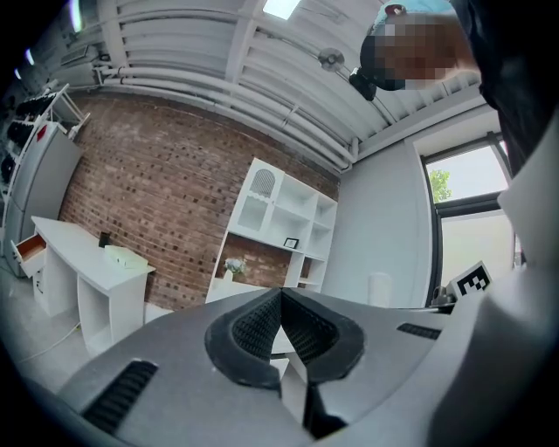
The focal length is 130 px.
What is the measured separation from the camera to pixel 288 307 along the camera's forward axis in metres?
0.094

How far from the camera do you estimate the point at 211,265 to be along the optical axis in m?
1.122

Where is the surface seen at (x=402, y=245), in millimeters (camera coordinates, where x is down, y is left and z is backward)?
(222, -1136, -966)

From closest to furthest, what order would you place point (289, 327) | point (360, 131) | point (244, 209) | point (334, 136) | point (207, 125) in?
point (289, 327), point (244, 209), point (207, 125), point (360, 131), point (334, 136)

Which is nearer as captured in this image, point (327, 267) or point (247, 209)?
point (247, 209)

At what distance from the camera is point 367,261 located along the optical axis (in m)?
1.240

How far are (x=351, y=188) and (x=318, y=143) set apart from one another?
790 millimetres

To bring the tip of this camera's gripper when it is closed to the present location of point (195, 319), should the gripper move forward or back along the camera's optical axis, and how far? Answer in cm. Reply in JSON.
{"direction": "back", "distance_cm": 5.5}

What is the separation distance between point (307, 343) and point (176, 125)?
194.8 centimetres

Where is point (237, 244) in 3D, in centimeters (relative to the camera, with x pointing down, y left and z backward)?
(22.2, 42.3, -123.6)

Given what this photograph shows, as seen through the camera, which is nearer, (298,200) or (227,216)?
(227,216)

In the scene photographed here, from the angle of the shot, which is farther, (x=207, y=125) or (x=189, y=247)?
(x=207, y=125)

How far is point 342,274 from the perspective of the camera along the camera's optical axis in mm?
1446

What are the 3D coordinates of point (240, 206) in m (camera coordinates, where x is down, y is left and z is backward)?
(-0.120, 0.306, -0.980)

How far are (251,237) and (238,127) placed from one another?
4.457 ft

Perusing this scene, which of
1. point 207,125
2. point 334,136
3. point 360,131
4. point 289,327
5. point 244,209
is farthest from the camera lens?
point 334,136

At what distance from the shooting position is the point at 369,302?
185mm

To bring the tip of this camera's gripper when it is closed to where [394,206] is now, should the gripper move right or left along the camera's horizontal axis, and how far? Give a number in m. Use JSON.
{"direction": "right", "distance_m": 1.189}

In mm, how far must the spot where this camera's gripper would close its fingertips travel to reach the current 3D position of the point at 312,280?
1397

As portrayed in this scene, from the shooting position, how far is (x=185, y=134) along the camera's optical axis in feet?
3.621

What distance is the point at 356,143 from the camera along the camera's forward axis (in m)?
1.543

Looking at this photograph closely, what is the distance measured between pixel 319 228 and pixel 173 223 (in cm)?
147.0

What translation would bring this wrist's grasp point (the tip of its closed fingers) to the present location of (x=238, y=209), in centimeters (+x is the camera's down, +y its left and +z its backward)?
(-15.3, 32.6, -86.3)

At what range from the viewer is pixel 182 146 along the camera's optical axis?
1089mm

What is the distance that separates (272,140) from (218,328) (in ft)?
6.104

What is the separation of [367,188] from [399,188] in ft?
1.404

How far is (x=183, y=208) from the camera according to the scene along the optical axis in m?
1.070
